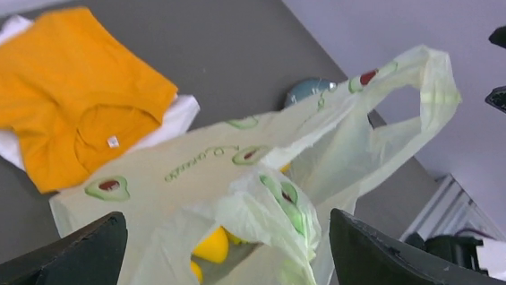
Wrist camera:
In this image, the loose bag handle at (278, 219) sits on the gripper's right.
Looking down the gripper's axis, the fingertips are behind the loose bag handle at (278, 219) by 6.9 cm.
